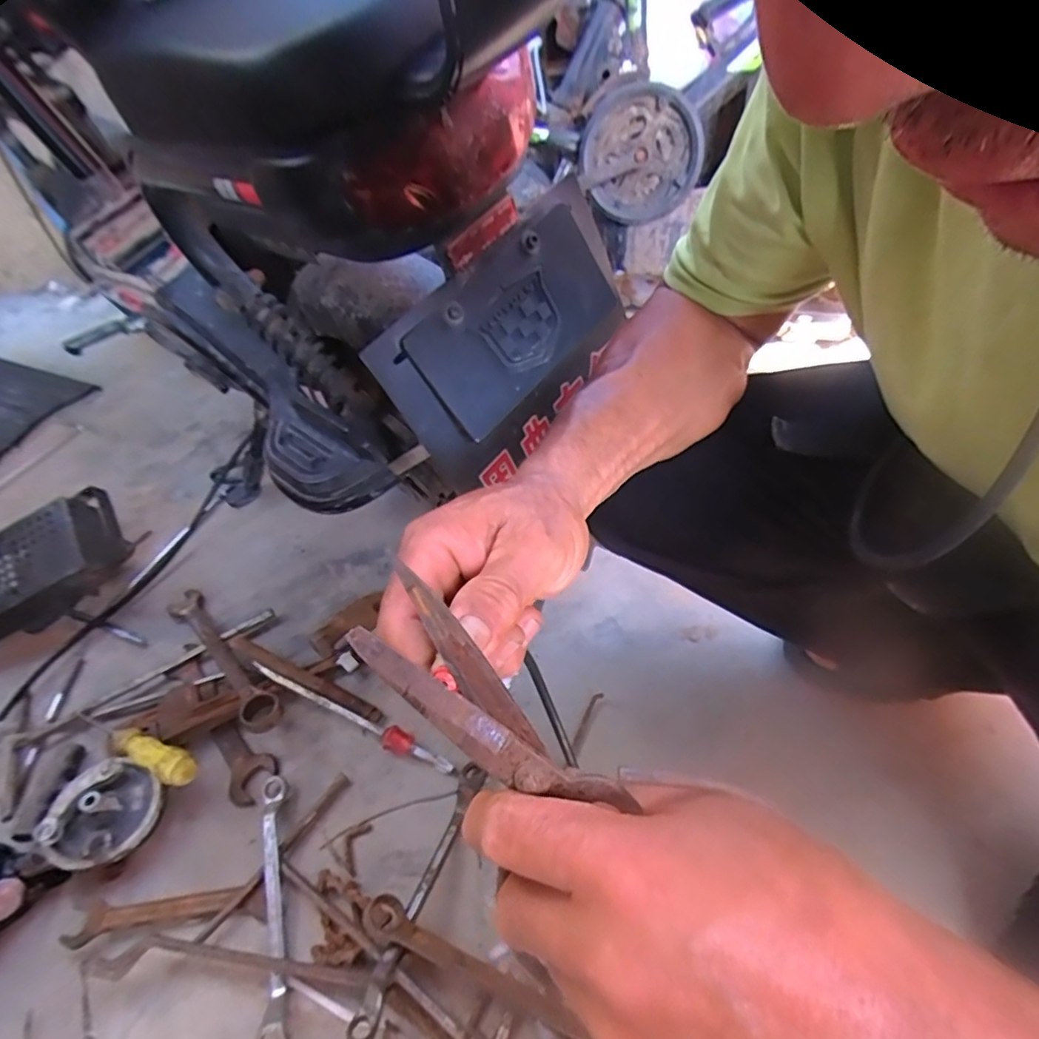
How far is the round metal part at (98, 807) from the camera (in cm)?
56.6
